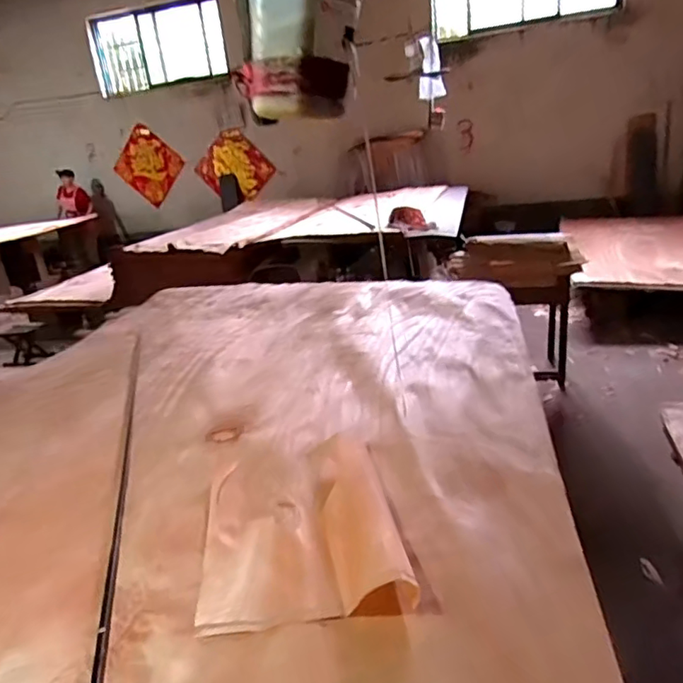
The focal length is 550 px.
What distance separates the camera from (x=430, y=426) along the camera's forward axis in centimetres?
131.4

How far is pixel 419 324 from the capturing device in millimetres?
1945

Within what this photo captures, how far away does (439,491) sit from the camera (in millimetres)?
1104

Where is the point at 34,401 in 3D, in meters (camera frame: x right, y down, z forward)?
(-1.046, 0.203, 1.863)

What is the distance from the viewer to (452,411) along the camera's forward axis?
1.371 metres

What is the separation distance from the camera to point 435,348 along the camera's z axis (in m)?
1.728

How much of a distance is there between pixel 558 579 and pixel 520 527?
0.135m

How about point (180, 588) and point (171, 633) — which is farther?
point (180, 588)

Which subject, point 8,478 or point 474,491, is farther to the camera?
point 8,478

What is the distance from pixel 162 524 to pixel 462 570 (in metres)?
0.569

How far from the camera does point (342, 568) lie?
90.9 cm

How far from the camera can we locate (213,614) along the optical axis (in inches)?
32.92

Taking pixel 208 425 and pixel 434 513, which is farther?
pixel 208 425

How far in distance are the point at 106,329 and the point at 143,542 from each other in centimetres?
158.3

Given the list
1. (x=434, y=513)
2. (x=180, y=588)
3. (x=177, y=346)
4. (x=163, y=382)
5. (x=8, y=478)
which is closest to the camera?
(x=180, y=588)

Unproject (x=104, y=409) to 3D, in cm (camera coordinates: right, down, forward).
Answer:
(-71.1, 20.2, 164.1)

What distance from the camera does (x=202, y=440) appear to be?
4.391ft

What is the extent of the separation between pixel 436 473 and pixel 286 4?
0.908 m

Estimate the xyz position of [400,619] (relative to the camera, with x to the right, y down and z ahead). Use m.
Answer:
(0.091, 0.426, 0.839)

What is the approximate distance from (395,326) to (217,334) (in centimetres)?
67.3

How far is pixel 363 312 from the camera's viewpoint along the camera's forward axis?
2.064 metres

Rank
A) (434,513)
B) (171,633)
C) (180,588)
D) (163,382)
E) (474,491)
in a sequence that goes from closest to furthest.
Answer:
(171,633) → (180,588) → (434,513) → (474,491) → (163,382)

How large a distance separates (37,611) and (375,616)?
21.69 inches
